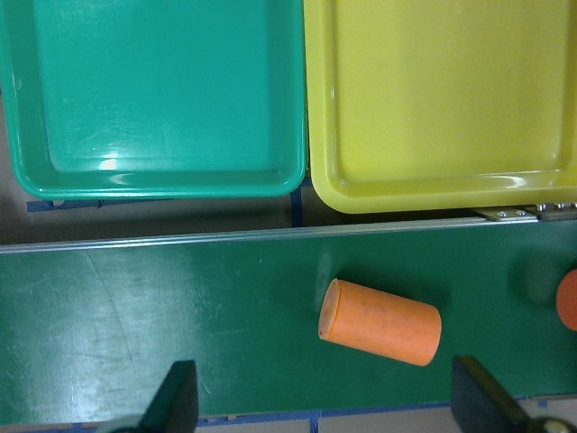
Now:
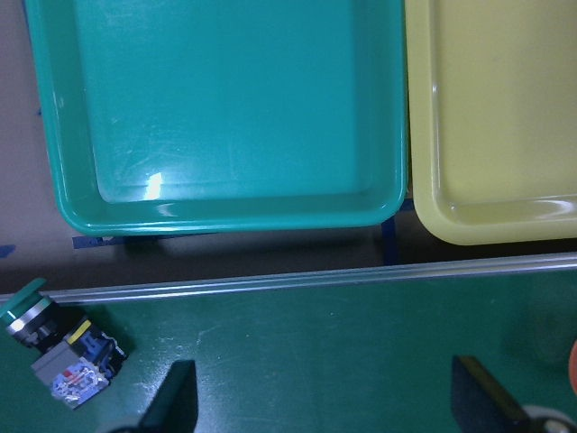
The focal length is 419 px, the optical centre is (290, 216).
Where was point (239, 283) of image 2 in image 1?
[167, 238]
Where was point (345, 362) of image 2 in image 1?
[251, 301]
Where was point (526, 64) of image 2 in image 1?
[403, 72]
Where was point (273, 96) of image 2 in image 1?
[202, 87]
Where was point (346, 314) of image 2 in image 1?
[251, 263]
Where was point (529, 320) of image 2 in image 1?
[390, 270]
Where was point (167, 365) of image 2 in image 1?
[106, 305]
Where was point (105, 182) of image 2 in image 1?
[56, 154]
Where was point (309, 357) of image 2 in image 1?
[222, 298]
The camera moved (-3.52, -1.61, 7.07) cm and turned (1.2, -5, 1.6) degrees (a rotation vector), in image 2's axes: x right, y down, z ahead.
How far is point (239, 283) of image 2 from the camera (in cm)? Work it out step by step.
Match in image 1: (167, 238)
Lens distortion: small
Corrected for the turn = (167, 238) rotated by (-1.2, 5, -1.6) degrees = (206, 249)
Parallax in y = 249 - 283 = -34 px
Pixels from centre = 249 - 216 = 33 px
Depth = (focal length × move down - pixels from centre × move ahead) / parallax = (419 × (-1.61) - 33 × 7.07) / (-34) = (-674.59 - 233.31) / (-34) = -907.9 / (-34) = 26.7 cm
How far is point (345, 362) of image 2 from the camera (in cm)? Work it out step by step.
Match in image 1: (251, 301)
Lens distortion: small
Corrected for the turn = (251, 301) rotated by (-1.2, 5, -1.6) degrees = (290, 310)
Parallax in x = 290 - 345 = -55 px
Pixels from centre = 290 - 290 = 0 px
Depth = (focal length × move right - pixels from centre × move ahead) / parallax = (419 × (-3.52) - 0 × 7.07) / (-55) = (-1474.88 - 0) / (-55) = -1474.88 / (-55) = 26.8 cm
